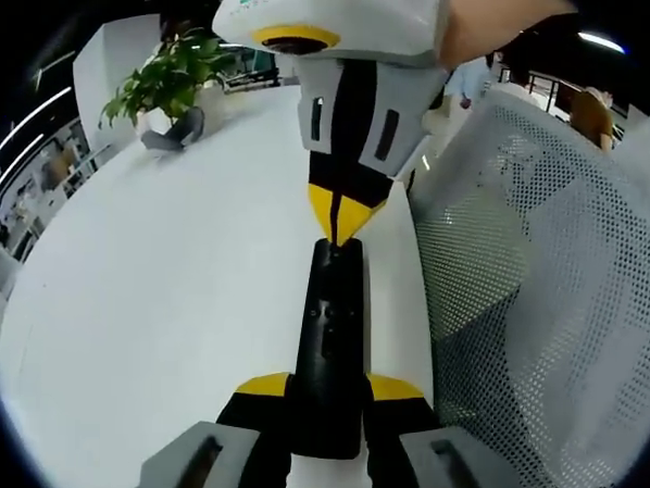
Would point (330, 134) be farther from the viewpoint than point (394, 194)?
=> No
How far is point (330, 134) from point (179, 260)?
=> The real-world distance between point (330, 134) and point (179, 260) is approximately 176mm.
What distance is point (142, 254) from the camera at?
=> In this image, the depth of point (142, 254) is roughly 196mm.
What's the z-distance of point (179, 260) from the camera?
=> Point (179, 260) lies at roughly 187mm from the camera.
